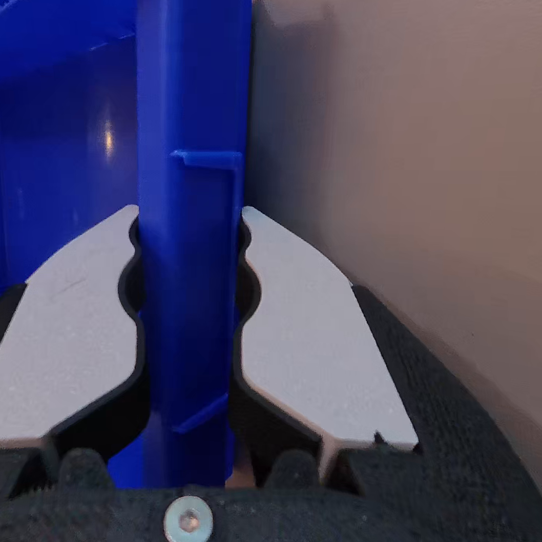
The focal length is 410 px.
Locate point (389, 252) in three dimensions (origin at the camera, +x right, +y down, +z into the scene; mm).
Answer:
(32, -6, 126)

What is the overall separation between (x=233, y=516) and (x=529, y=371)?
0.09m

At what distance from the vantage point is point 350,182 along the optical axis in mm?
129

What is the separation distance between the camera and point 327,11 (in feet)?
0.40

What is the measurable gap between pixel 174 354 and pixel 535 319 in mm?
87

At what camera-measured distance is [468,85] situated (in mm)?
107

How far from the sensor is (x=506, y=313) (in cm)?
11.2

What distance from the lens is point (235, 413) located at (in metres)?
0.08

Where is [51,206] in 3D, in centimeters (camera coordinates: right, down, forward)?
(-14.4, -4.3, 24.6)

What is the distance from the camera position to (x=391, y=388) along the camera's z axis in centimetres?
7.8

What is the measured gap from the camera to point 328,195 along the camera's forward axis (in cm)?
13.4

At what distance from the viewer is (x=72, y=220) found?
0.758 feet

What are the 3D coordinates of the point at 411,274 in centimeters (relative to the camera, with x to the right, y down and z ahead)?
(3.7, 0.0, 12.3)

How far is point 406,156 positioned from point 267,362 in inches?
2.84

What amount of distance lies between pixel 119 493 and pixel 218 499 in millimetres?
13

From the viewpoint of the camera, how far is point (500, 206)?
10.8 cm
